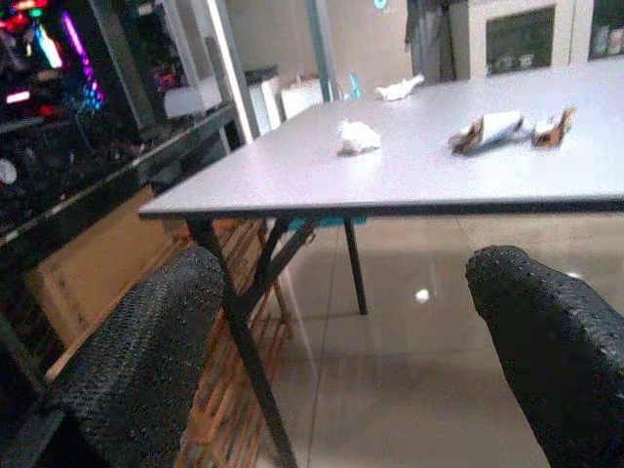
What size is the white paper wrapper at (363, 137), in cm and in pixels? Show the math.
Physical size ~ 5.9 cm
Endpoints: (340, 137), (379, 137)
Apparent size = 379 - 340 = 39 px
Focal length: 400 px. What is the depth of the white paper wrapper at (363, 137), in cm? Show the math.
Distance from the camera = focal length * physical size / apparent size = 400 * 5.9 / 39 = 60.5 cm
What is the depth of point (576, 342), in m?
0.064
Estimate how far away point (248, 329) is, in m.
0.704
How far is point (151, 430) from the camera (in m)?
0.065
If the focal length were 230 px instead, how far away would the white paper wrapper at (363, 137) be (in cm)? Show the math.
Distance from the camera = focal length * physical size / apparent size = 230 * 5.9 / 39 = 34.8 cm
